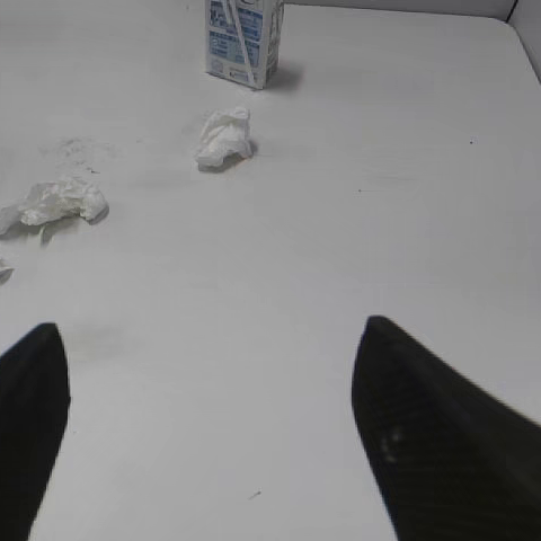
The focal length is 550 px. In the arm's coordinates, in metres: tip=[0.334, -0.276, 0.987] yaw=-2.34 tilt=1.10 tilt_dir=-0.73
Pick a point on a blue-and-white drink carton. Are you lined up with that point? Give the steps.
Blue-and-white drink carton: at (244, 42)
Spot straight below the gripper: below the image
Gap right in the image ~ 0.022 m
Gap up in the image ~ 0.381 m
Image right, in the arm's axes = (cos(yaw), sin(yaw)) = (cos(-2.34), sin(-2.34)) = (-0.696, -0.718)
Image up, in the arm's axes = (-sin(yaw), cos(yaw)) = (0.718, -0.696)
Move = gap right * image right + gap up * image up = 0.022 * (-0.696, -0.718) + 0.381 * (0.718, -0.696) = (0.258, -0.281) m
Target = tip + move = (0.334, -0.276) + (0.258, -0.281) = (0.592, -0.557) m
Distance to move = sqrt(0.258**2 + (-0.281)**2) = 0.381 m
Lined up (within 0.02 m)? 0.381 >= 0.02, so no
